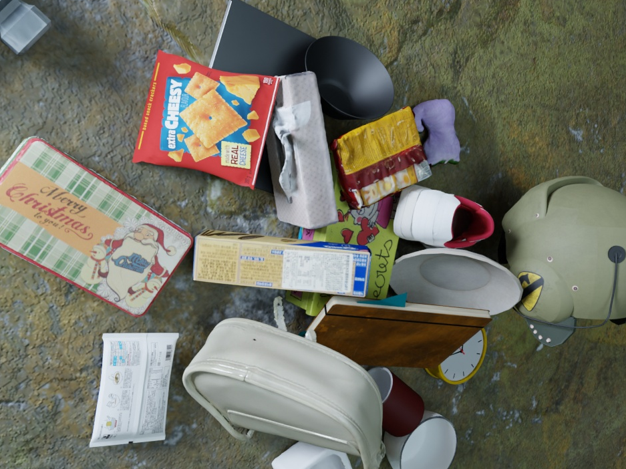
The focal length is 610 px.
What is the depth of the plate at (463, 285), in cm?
86.4
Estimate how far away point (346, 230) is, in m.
0.785
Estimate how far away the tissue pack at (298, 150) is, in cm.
73.2
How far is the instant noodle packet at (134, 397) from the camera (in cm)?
72.3
